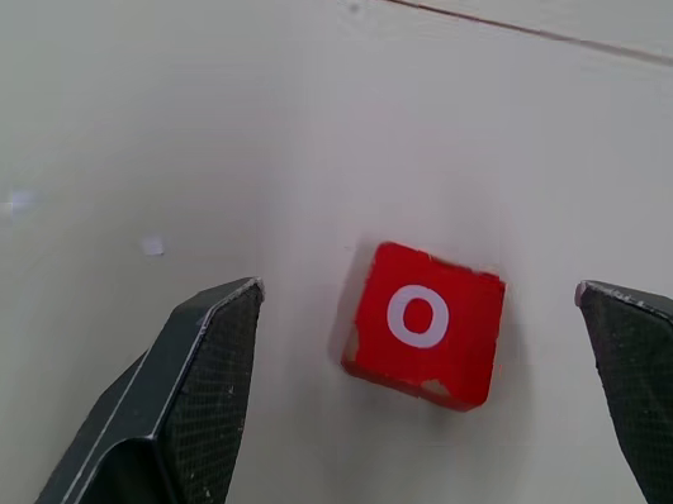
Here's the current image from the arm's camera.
depth to the point at (508, 470)	10.8 centimetres
the point at (240, 319) camera range	8.5 centimetres
larger camera distance the point at (349, 448) or the point at (170, 489)	The point at (349, 448)
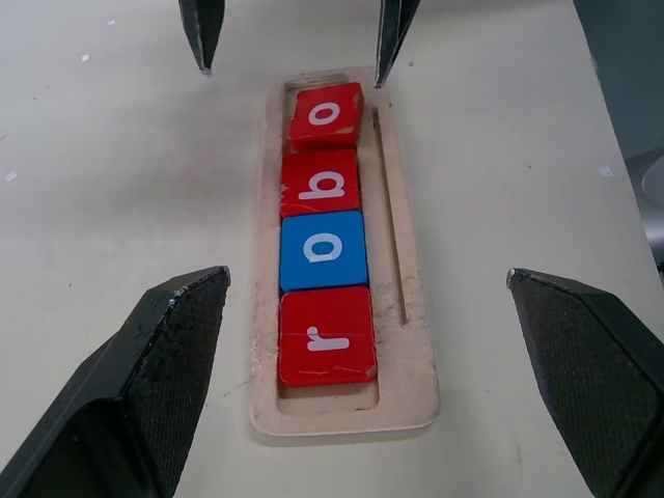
depth to the point at (346, 424)	12.8 centimetres
the point at (521, 308) camera range	9.7 centimetres
larger camera distance the point at (16, 294) or the point at (265, 435)	The point at (16, 294)
